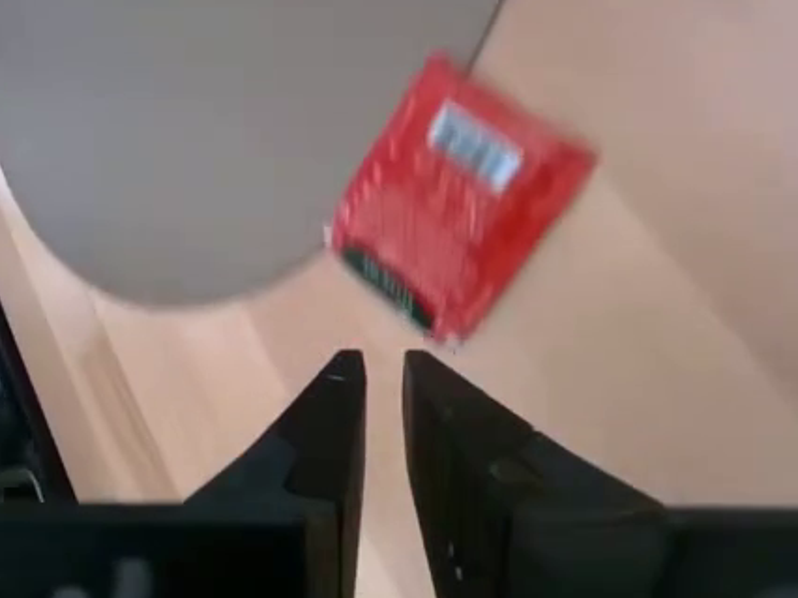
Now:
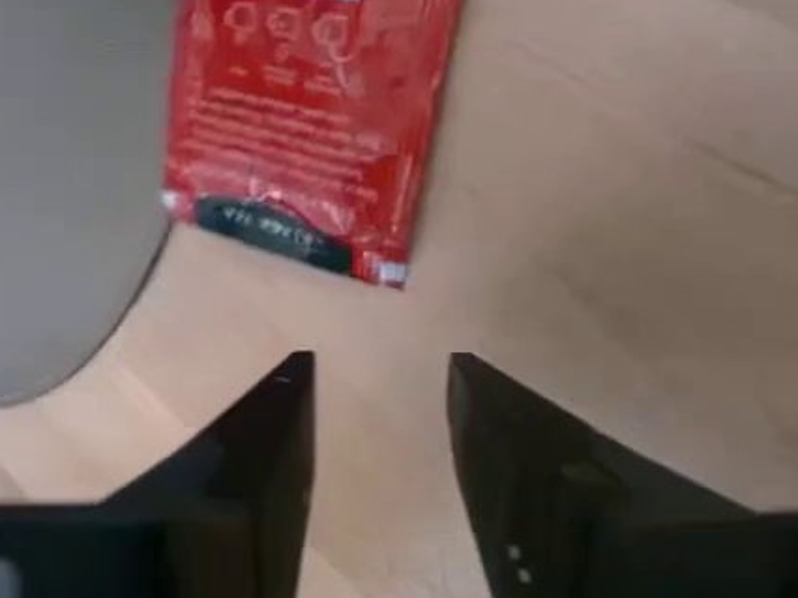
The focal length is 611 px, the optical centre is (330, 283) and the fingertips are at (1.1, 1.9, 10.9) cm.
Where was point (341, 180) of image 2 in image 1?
[446, 280]
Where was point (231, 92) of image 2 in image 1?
[399, 193]
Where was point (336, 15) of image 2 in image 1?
[482, 194]
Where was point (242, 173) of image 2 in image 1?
[386, 242]
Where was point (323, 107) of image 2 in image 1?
[453, 236]
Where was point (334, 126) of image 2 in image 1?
[455, 249]
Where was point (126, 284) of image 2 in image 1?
[271, 269]
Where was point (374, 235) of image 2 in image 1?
[452, 318]
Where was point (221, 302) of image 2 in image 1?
[336, 311]
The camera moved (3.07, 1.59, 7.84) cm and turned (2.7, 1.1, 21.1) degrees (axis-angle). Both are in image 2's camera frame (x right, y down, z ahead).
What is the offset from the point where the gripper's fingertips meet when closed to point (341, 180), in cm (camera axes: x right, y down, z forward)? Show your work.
In image 1: (446, 280)
Lens distortion: small
With the camera's turn undone = (446, 280) rotated by (-2.7, -1.1, -21.1) degrees = (430, 269)
Shift in x = 430 - 341 = 89 px
Pixels from centre = 430 - 330 = 100 px
Depth = (focal length × move right - pixels from centre × move ahead) / shift = (611 × 3.07 - 100 × 7.84) / 89 = (1875.77 - 784) / 89 = 1091.77 / 89 = 12.3 cm
Right of the camera = (x - centre x) × depth / focal length = (341 - 330) × 12.3 / 611 = 0.2 cm
Down from the camera = (y - centre y) × depth / focal length = (180 - 283) × 12.3 / 611 = -2.1 cm
Offset = (right, down, depth) - fingertips = (0.2, -2.1, 12.3) - (1.1, 1.9, 10.9) = (-0.9, -4.0, 1.4) cm
Would closing now pinch that exact spot? no
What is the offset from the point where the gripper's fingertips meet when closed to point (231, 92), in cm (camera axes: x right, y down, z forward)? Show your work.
In image 1: (399, 193)
Lens distortion: small
With the camera's turn undone = (399, 193) rotated by (-2.7, -1.1, -21.1) degrees = (356, 205)
Shift in x = 356 - 231 = 125 px
Pixels from centre = 356 - 330 = 26 px
Depth = (focal length × move right - pixels from centre × move ahead) / shift = (611 × 3.07 - 26 × 7.84) / 125 = (1875.77 - 203.84) / 125 = 1671.93 / 125 = 13.4 cm
Right of the camera = (x - centre x) × depth / focal length = (231 - 330) × 13.4 / 611 = -2.2 cm
Down from the camera = (y - centre y) × depth / focal length = (92 - 283) × 13.4 / 611 = -4.2 cm
Offset = (right, down, depth) - fingertips = (-2.2, -4.2, 13.4) - (1.1, 1.9, 10.9) = (-3.3, -6.1, 2.5) cm
Would closing now pinch that exact spot? no
